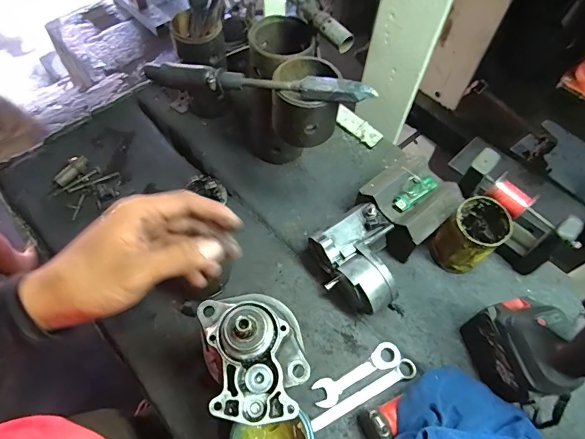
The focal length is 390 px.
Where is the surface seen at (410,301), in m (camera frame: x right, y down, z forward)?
(0.180, 0.124, 0.590)

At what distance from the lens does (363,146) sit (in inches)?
28.45

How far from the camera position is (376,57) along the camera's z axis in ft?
2.63

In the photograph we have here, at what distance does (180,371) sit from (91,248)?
333mm

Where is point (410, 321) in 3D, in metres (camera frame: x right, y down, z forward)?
(0.175, 0.151, 0.574)

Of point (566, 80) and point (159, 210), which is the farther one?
point (566, 80)

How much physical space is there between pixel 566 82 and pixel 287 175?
496 millimetres

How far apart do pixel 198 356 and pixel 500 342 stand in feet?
1.33

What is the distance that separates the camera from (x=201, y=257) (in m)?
0.30

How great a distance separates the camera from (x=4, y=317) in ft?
0.91

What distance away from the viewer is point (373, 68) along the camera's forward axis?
825 millimetres

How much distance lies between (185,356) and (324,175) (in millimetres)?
373

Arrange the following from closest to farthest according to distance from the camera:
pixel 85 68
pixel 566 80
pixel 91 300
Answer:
pixel 91 300 < pixel 566 80 < pixel 85 68

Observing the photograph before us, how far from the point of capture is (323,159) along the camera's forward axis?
719 millimetres

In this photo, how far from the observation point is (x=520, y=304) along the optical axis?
48.8cm

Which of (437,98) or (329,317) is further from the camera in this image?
(437,98)

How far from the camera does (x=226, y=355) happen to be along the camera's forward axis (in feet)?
1.26

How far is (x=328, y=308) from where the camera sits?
58.3cm

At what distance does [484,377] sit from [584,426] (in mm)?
154

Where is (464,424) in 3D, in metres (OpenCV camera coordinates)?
(0.201, 0.240, 0.453)

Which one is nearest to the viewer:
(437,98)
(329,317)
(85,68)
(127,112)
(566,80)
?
(329,317)

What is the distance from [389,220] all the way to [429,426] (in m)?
0.26
